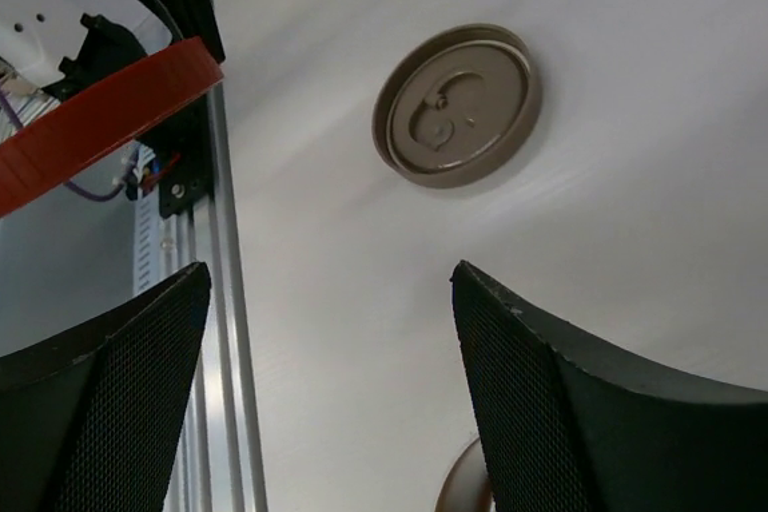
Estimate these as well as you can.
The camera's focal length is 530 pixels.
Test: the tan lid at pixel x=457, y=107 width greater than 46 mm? Yes.
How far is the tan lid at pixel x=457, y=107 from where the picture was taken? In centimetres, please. 35.4
